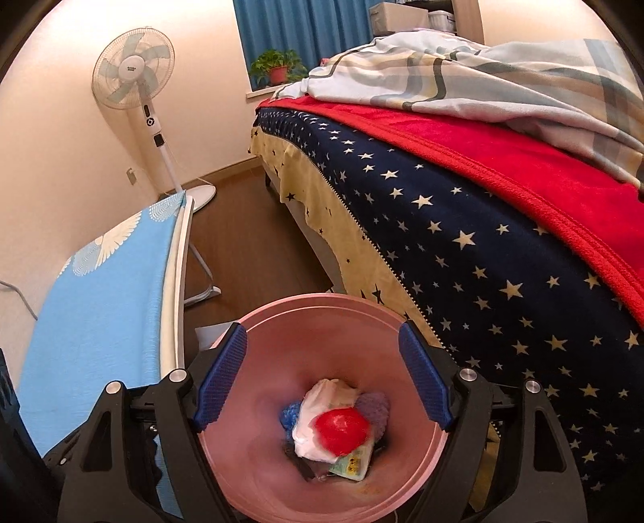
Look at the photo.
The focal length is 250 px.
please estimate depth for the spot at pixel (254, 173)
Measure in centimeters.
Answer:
142.1
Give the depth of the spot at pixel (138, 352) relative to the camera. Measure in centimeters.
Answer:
20.4
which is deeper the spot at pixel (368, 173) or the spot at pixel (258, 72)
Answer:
spot at pixel (258, 72)
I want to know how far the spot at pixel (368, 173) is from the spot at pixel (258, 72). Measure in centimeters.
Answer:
169.1
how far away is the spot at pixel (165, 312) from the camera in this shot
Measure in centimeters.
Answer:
23.6
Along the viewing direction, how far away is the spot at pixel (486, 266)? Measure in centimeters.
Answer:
11.4
